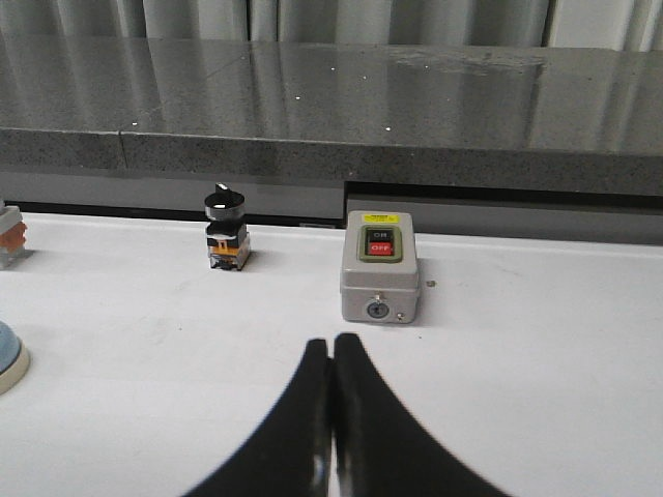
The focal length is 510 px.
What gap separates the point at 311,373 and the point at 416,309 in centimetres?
32.9

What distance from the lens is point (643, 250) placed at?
0.495 meters

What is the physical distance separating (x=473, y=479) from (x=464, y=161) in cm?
43.4

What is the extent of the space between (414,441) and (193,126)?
49.3cm

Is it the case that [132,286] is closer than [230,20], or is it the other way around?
[132,286]

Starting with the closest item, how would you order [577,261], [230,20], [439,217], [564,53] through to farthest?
[577,261], [439,217], [564,53], [230,20]

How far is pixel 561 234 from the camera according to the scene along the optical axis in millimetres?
513

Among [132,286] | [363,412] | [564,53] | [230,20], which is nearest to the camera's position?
[363,412]

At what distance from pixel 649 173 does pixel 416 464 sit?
48.2cm

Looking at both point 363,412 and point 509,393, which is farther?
point 509,393

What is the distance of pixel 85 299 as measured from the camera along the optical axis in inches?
16.63

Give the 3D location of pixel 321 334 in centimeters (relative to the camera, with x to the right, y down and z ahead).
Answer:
(-0.5, 7.4, 38.5)

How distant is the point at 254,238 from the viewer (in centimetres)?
51.3

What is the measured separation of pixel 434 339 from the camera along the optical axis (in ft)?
1.248

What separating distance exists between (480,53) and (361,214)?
23.80 inches

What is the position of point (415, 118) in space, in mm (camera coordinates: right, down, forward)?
(95, -127, 552)

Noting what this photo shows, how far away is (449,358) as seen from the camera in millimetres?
362

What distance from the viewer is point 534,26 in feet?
3.220

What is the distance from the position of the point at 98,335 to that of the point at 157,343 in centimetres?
4.7

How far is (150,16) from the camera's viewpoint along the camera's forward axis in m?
1.044

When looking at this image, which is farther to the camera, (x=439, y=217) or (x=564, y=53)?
(x=564, y=53)

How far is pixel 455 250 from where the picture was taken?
494 millimetres

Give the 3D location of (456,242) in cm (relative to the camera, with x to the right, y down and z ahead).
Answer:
(12.7, 0.6, 50.5)
